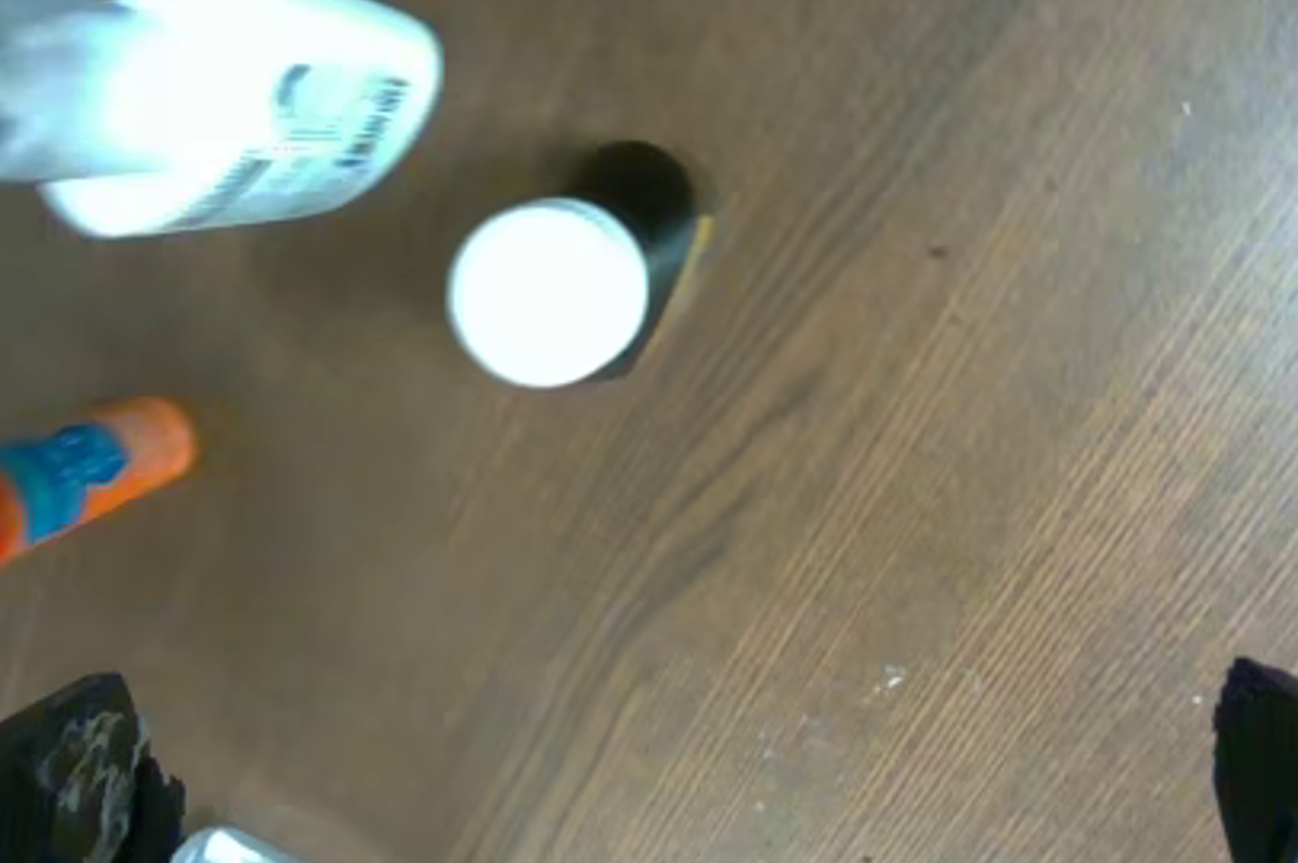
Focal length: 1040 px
Operator: Does the width of the white cap at (554,266) exceed 14mm? Answer yes or no.
Robot: yes
Operator: Depth of the white cap at (554,266) from the viewer? Measure in millimeters. Reply in plain English.
Robot: The photo places the white cap at (554,266) at a depth of 165mm.
